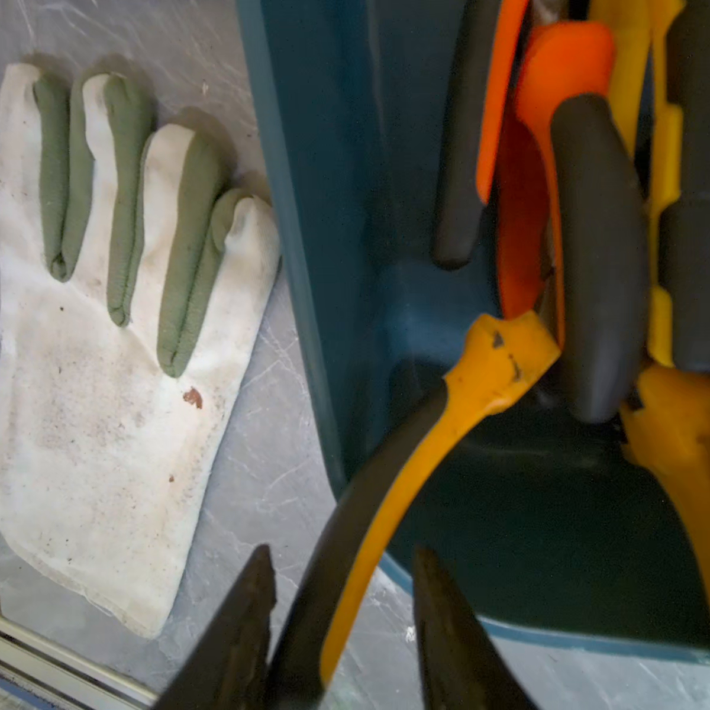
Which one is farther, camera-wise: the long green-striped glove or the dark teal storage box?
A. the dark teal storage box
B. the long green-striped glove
B. the long green-striped glove

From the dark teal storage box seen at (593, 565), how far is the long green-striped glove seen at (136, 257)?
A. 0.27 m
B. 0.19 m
B. 0.19 m

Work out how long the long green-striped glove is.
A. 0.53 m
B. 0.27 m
B. 0.27 m

